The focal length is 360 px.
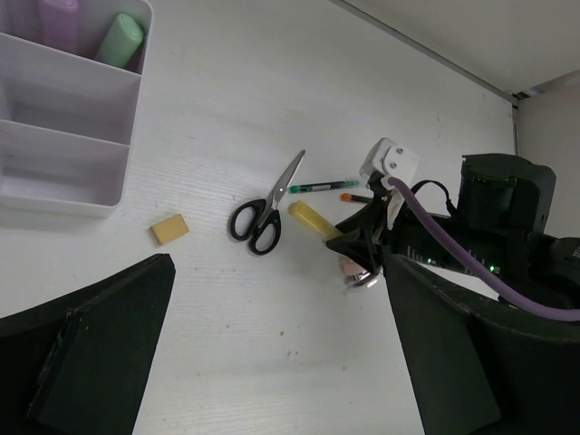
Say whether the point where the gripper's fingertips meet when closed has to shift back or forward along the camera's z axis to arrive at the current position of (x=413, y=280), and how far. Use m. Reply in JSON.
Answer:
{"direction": "back", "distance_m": 0.032}

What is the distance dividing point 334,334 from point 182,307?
0.206m

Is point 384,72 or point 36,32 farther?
point 384,72

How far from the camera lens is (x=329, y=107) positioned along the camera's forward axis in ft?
1.677

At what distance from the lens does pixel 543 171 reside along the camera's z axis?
29.2 centimetres

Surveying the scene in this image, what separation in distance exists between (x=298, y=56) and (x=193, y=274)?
12.95 inches

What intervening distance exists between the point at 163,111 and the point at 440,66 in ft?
1.761

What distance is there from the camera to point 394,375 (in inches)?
20.30

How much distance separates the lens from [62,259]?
1.059ft

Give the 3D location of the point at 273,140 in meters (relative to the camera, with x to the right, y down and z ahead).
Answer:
(-0.025, -0.105, 0.456)

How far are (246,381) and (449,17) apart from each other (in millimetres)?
646

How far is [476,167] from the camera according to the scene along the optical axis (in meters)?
0.313

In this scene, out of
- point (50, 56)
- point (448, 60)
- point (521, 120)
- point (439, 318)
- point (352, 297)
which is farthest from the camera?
point (521, 120)

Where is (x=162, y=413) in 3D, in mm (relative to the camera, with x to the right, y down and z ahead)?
(-130, 191, 351)

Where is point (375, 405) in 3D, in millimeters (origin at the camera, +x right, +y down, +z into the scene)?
(116, 255, 491)

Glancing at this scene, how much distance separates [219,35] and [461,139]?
0.484 m

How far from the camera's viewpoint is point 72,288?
1.063 feet

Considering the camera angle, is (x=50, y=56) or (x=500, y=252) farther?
(x=500, y=252)

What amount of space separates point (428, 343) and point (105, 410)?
3.70 inches

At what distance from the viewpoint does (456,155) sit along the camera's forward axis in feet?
2.160

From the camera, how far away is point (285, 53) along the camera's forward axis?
1.584 feet

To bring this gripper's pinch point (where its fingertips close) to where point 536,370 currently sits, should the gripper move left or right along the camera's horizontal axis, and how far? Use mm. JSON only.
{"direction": "right", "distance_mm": 47}

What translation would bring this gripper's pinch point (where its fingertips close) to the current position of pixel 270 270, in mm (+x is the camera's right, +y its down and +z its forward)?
(-21, 42, 283)

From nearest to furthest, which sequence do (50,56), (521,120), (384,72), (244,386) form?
(50,56)
(244,386)
(384,72)
(521,120)

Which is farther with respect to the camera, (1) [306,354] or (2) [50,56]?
(1) [306,354]

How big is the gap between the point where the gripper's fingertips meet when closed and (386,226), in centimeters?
23.3

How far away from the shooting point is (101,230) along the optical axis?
0.342m
